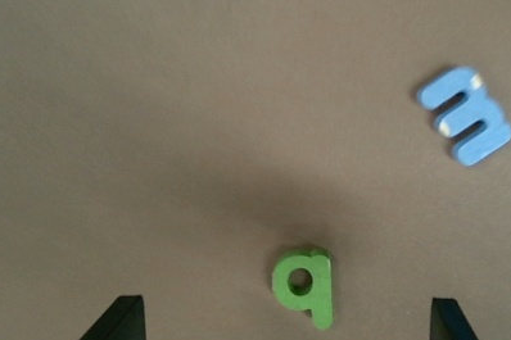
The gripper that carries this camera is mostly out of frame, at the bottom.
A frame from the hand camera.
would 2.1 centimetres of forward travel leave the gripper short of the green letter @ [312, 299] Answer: yep
